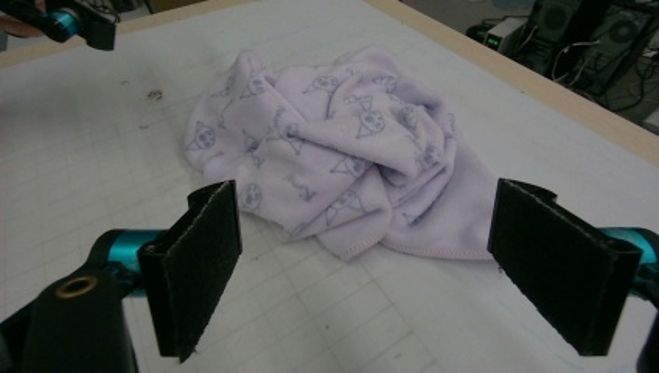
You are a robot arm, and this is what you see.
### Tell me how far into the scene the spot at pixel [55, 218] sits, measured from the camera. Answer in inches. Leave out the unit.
10.4

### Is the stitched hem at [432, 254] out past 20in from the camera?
No

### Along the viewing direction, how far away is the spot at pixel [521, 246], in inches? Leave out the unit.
3.5

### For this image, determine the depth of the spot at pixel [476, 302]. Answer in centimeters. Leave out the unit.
21.3

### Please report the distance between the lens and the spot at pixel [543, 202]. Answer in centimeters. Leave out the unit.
8.1

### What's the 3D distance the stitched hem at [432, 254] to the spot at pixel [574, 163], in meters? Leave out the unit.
0.166

